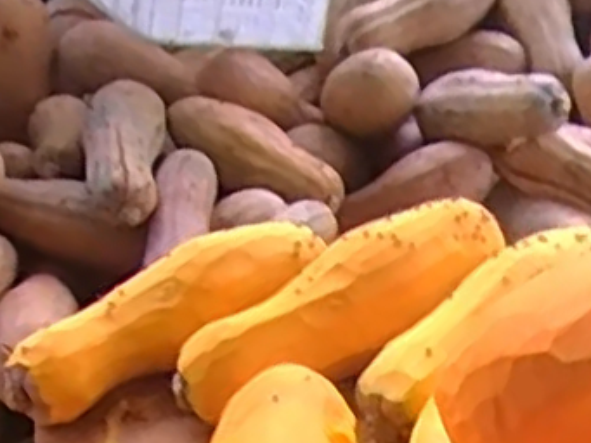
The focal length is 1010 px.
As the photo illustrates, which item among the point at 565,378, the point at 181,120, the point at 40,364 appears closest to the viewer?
the point at 565,378

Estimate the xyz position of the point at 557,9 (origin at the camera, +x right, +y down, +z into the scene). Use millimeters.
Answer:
(452, -367, 1743)

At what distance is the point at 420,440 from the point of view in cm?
77.2

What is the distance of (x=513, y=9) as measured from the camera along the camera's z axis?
1.75m

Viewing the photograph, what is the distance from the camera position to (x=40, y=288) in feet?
4.36

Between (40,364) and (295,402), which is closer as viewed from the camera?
(295,402)

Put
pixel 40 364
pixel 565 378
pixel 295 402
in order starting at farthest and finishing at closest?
pixel 40 364
pixel 295 402
pixel 565 378

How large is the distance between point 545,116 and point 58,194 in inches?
27.25

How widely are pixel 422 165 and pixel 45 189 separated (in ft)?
1.79

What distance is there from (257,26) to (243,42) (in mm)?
32

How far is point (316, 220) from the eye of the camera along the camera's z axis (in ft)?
4.48

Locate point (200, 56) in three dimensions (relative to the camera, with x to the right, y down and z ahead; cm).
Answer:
(-15.1, -26.3, 160.6)

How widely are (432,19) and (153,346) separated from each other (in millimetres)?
933

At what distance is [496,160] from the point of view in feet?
4.96

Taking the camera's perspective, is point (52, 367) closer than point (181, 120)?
Yes

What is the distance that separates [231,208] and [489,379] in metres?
0.82

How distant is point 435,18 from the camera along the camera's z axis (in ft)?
5.54

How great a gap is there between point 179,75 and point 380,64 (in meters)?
0.32

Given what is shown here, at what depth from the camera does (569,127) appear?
1.56m

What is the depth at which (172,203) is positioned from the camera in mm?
1369

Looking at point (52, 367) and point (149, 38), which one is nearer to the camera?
point (52, 367)

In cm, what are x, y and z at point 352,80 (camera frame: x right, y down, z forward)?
(8.7, -21.4, 153.2)

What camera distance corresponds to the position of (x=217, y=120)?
56.14 inches
